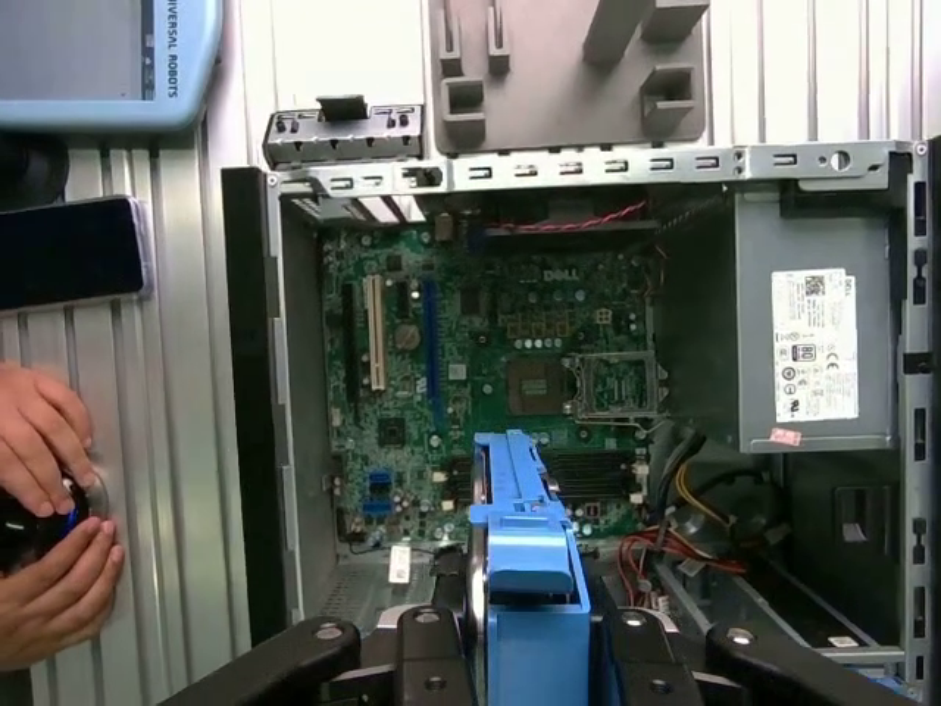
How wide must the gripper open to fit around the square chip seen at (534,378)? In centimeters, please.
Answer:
approx. 4.3 cm
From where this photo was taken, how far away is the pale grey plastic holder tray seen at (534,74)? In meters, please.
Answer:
approx. 0.443 m
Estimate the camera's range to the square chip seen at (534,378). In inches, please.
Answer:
approx. 17.5 in
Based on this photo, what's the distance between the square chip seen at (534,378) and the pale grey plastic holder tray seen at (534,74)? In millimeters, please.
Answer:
approx. 233 mm
